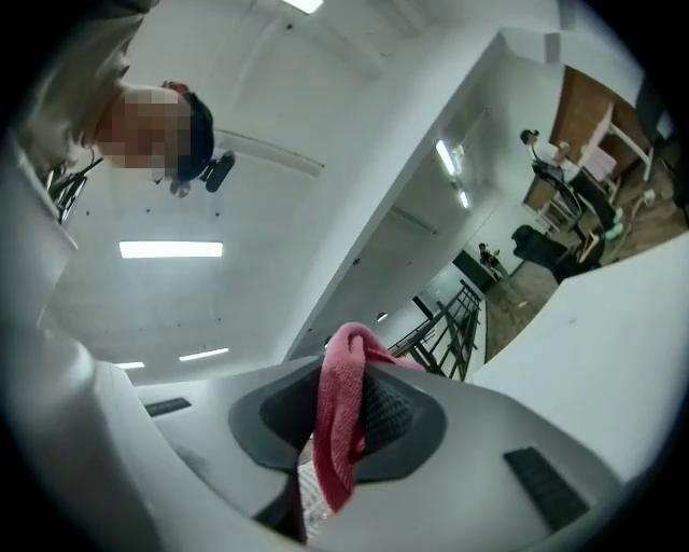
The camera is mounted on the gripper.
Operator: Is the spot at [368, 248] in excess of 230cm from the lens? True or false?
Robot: True
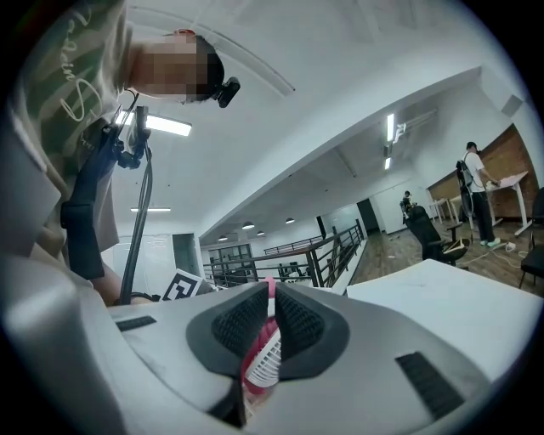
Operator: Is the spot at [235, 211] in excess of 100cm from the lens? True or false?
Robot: True
